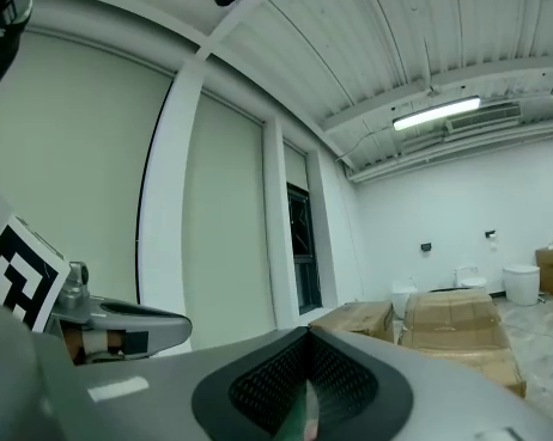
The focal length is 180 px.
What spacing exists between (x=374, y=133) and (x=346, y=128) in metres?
0.463

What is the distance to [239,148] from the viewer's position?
168.0 centimetres

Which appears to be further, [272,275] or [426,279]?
[426,279]

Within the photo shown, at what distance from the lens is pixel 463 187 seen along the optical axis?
2.014 meters

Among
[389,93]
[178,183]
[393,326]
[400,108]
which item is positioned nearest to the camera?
[178,183]

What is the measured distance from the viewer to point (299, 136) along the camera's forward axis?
7.408 feet

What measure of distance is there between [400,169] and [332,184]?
1481mm

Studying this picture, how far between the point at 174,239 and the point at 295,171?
174.5cm

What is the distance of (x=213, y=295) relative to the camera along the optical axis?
3.755 feet

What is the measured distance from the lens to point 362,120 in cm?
221.1

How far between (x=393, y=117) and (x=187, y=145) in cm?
255.9

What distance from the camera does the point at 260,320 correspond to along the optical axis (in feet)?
4.324

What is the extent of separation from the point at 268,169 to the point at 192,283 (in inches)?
48.35

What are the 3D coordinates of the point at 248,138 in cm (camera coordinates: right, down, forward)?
(-29.5, -83.0, 179.6)

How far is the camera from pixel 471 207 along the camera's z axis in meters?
1.895

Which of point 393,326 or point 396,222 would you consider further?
point 396,222

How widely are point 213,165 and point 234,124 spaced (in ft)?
1.839

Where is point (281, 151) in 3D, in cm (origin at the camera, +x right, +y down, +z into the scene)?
(4.2, -70.7, 182.2)

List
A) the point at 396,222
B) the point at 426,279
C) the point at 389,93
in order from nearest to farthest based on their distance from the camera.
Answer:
the point at 389,93 → the point at 426,279 → the point at 396,222

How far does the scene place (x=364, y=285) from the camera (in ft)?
8.247

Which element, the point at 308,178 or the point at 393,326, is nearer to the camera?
the point at 393,326

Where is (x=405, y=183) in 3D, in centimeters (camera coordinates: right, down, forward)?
(225.6, -73.1, 273.7)

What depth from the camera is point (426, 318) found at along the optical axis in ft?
2.236
